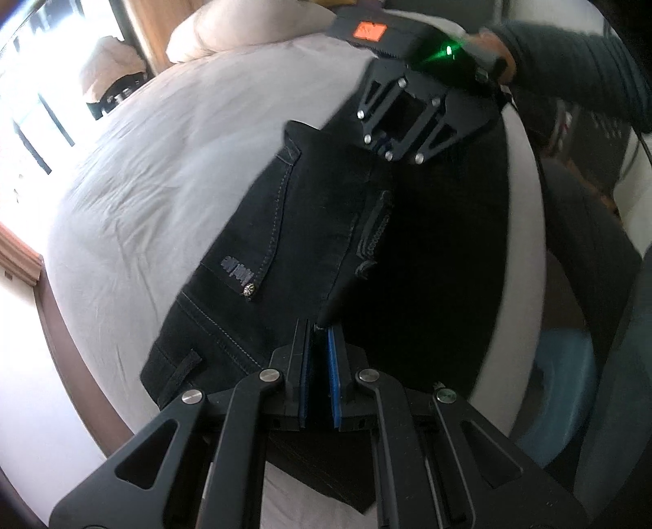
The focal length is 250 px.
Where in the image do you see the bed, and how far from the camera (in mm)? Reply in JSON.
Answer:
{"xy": [134, 194], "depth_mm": 354}

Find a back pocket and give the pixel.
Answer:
(248, 243)

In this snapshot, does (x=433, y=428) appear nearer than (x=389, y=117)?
Yes

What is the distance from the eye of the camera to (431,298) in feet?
0.63

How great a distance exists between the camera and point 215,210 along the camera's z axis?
0.31m

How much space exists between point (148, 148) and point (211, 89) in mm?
295

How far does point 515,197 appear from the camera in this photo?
0.868ft

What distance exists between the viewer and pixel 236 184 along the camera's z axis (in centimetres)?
32.7

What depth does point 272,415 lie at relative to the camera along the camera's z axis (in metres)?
0.06

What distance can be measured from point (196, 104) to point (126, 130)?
1.027 ft

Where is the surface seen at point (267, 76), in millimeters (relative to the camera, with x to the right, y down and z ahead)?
(-149, -522, 548)

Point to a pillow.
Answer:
[229, 37]

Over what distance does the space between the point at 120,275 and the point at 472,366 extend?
1.413 ft

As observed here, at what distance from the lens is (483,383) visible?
0.17m

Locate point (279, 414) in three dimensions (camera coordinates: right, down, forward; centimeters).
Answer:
(-1.2, 4.4, 6.3)

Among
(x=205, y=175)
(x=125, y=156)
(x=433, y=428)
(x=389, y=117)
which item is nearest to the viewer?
(x=433, y=428)

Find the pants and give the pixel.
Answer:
(261, 261)

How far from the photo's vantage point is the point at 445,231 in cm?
21.6

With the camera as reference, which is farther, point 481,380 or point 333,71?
point 333,71

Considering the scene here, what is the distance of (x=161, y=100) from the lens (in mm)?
625

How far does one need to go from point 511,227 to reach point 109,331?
530 millimetres
